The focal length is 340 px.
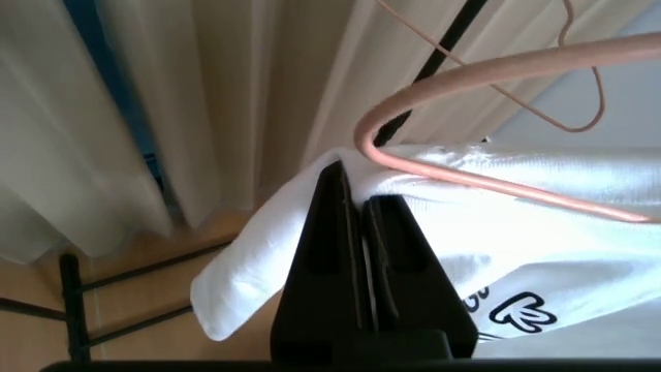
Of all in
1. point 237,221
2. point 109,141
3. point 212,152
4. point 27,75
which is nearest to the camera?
point 27,75

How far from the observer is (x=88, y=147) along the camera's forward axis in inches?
26.09

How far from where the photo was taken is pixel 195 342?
3.439 ft

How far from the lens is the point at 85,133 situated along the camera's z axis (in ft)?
2.053

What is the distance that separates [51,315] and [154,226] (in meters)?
0.359

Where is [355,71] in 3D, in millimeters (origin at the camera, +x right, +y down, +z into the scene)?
(68, -266, 775)

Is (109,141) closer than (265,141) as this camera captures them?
Yes

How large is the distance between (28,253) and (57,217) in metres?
0.311

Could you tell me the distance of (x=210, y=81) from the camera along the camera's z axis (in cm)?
64.2

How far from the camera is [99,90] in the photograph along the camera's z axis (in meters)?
0.532

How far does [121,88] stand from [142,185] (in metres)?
0.301

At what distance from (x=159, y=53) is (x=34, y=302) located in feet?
3.135

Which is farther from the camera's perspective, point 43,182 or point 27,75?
point 43,182

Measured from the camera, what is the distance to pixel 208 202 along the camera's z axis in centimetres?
111.3

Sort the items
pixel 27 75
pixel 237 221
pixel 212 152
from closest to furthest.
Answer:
pixel 27 75, pixel 212 152, pixel 237 221

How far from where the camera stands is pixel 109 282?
1.063 m

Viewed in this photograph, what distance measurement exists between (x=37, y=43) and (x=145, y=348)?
90.6 centimetres

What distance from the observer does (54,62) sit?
0.478 metres

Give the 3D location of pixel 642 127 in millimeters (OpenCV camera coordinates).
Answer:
(1064, -197, 1110)

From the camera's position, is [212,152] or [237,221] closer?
[212,152]

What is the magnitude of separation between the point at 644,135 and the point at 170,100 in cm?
145.9

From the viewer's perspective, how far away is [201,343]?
104.9cm

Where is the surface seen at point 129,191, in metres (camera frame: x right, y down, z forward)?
(-0.497, 0.013, 0.838)
